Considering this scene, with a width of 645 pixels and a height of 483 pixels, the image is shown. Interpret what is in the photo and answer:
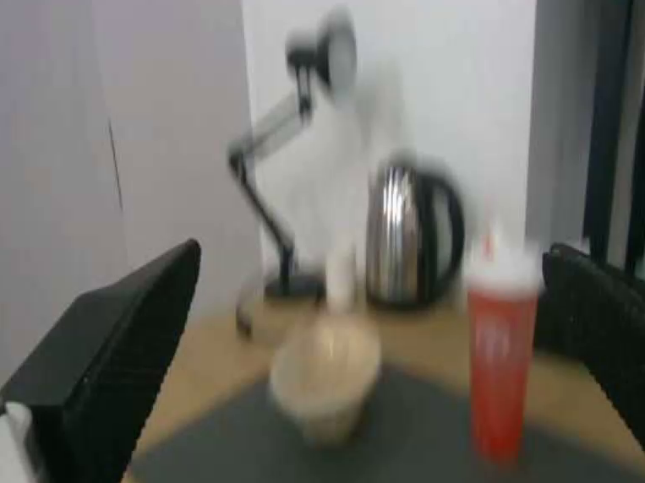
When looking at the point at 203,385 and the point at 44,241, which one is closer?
the point at 203,385

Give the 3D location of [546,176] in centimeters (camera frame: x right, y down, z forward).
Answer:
(43.3, -9.5, 77.9)

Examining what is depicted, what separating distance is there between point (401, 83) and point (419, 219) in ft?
0.795

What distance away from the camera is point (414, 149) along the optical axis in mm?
910

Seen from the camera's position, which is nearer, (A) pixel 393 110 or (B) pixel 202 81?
(A) pixel 393 110

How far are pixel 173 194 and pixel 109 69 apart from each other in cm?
29.1

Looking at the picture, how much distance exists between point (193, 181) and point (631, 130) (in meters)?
1.206

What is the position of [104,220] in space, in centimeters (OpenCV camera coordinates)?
(-60.4, -4.3, 115.7)

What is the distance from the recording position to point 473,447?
50.4cm

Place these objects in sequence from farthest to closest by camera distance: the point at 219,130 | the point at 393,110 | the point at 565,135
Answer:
the point at 219,130 > the point at 393,110 > the point at 565,135

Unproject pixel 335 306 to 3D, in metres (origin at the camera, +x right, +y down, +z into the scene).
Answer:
(0.028, 0.108, 0.904)

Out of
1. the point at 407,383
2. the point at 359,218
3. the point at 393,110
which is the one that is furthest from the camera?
the point at 359,218

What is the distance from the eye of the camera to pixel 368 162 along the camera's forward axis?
1008mm

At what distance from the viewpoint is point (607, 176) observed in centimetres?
76.7

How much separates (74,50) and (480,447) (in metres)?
1.138

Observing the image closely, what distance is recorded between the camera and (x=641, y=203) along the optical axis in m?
1.143

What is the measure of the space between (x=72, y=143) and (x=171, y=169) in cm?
24.4

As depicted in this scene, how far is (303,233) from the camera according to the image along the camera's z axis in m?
1.236

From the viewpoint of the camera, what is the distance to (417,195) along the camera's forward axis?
0.808m

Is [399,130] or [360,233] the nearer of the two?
[399,130]

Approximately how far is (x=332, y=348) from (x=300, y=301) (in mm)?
303

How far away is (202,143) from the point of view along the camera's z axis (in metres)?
1.228

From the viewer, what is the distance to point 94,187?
3.712 feet
